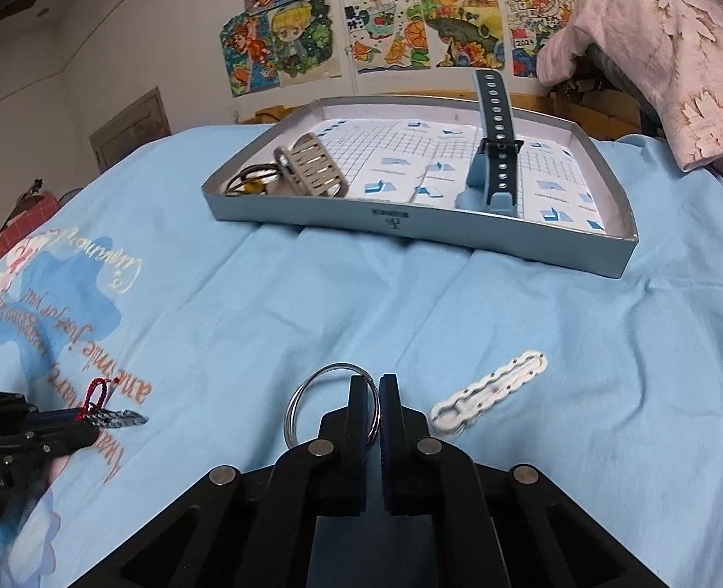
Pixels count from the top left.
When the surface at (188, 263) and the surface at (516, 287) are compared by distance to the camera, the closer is the surface at (516, 287).
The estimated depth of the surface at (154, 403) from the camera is 13.7 centimeters.
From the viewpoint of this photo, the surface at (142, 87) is 109.9 centimeters away.
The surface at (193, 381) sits 14.3 centimeters from the camera.
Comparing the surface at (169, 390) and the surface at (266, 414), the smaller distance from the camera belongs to the surface at (266, 414).
